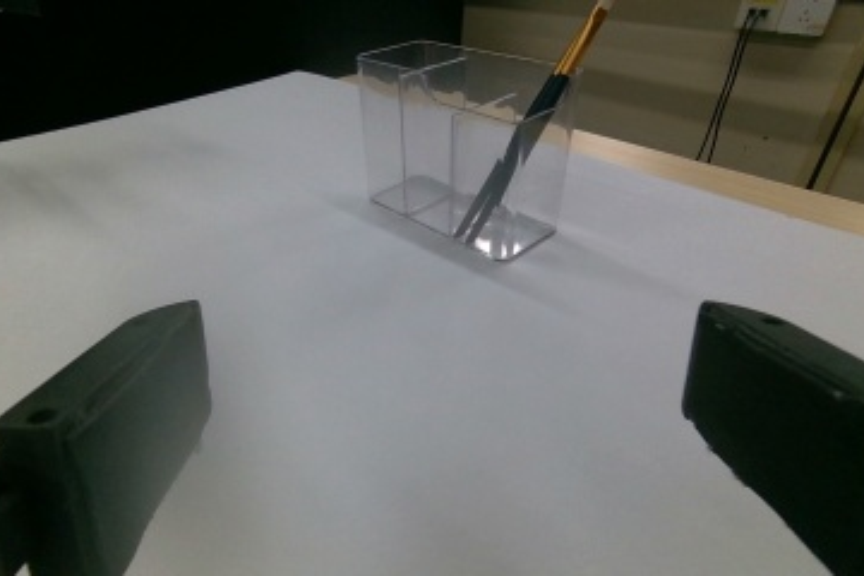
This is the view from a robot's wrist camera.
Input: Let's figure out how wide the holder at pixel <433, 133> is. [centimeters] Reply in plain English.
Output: The physical width of the holder at pixel <433, 133> comes out to 12.9 cm.
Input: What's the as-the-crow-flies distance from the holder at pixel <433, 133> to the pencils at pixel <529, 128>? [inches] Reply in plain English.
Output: From the holder at pixel <433, 133> to the pencils at pixel <529, 128> it is 2.4 in.
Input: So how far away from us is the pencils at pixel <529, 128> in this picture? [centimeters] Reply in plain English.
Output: Relative to the camera, the pencils at pixel <529, 128> sits at a depth of 26.3 cm.
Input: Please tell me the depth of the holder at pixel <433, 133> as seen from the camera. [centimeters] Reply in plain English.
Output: The holder at pixel <433, 133> sits 30.0 cm from the camera.
